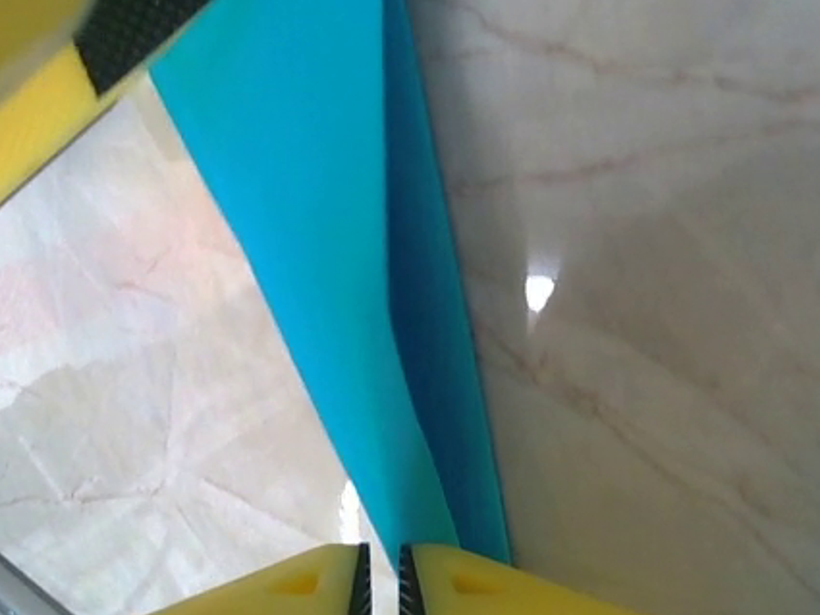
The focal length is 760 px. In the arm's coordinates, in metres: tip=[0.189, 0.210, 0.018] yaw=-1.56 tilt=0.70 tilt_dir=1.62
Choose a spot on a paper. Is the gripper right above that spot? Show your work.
Paper: pixel (325, 120)
Where the gripper would land: (420, 547)
Offset right in the picture ≈ -0.014 m
Offset up in the picture ≈ 0.053 m
Picture right, in the arm's axes = (cos(yaw), sin(yaw)) = (cos(-1.56), sin(-1.56)) = (0.011, -1.000)
Picture up, in the arm's axes = (-sin(yaw), cos(yaw)) = (1.000, 0.011)
Move = offset right × picture right + offset up × picture up = -0.014 × (0.011, -1.000) + 0.053 × (1.000, 0.011) = (0.053, 0.015) m
Target = tip + move = (0.189, 0.210) + (0.053, 0.015) = (0.242, 0.225) m
Distance to move = √(0.053² + 0.015²) = 0.055 m
Lined up (within 0.02 m)? 0.055 ≥ 0.02, so no
